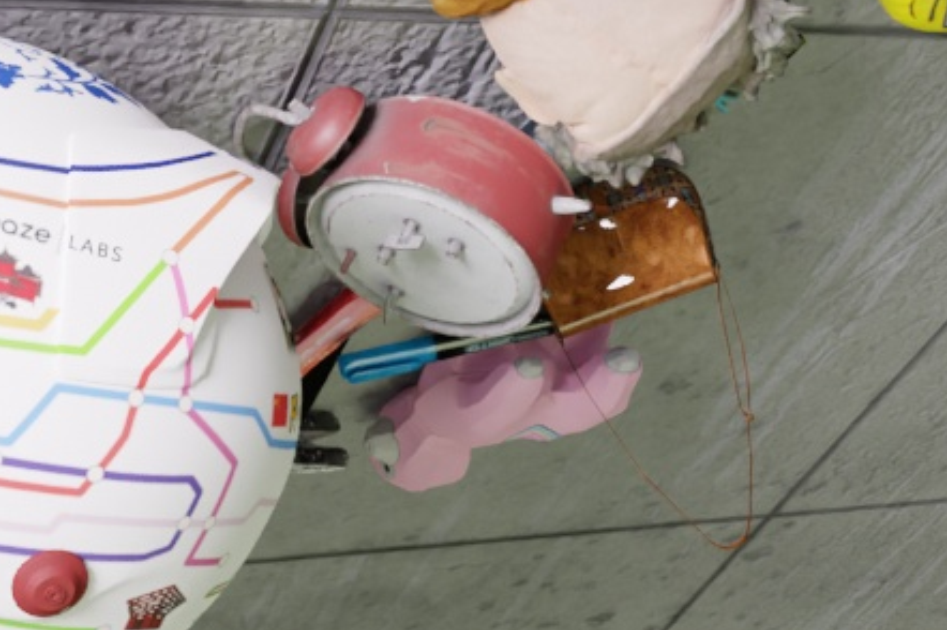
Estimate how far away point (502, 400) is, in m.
1.04
